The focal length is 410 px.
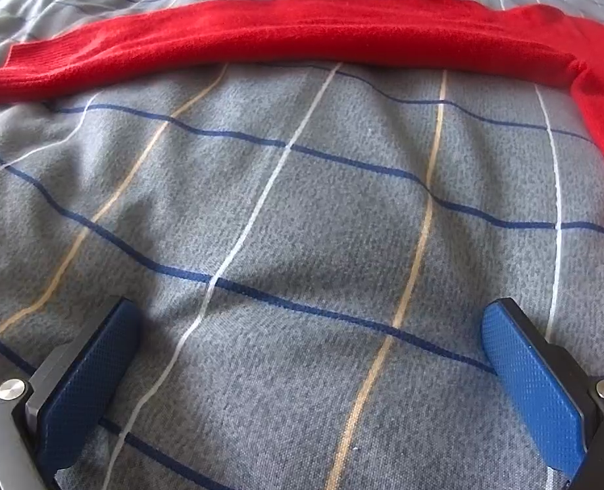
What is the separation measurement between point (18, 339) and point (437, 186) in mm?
125

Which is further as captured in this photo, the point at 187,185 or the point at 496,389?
the point at 187,185

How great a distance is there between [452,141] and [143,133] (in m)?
0.111

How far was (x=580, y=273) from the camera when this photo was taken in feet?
0.314

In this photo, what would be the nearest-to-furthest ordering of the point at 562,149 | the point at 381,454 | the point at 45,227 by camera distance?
the point at 381,454 → the point at 45,227 → the point at 562,149

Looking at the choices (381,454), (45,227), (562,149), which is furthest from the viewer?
(562,149)

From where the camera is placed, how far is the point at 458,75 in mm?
167

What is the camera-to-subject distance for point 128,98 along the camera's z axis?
0.152 m

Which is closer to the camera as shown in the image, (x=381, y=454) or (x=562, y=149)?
(x=381, y=454)

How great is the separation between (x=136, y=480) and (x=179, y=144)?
103 millimetres

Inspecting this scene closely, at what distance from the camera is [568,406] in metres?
0.060

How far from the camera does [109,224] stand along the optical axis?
108mm

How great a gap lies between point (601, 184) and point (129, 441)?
6.49 inches

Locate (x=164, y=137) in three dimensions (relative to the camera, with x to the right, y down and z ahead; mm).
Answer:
(-48, -36, 133)

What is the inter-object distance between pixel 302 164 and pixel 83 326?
7.8 cm

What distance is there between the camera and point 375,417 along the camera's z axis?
7.8cm

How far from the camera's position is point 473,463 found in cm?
7.0

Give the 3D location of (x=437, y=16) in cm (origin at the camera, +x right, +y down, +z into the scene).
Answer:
(8.5, -13.9, 21.4)

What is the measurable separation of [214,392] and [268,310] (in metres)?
0.023

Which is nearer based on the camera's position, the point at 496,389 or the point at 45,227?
the point at 496,389

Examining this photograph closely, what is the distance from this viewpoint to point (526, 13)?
24.6 centimetres

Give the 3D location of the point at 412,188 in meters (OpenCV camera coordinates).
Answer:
(0.033, -0.016, 0.117)

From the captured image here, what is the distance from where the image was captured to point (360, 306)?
93 mm
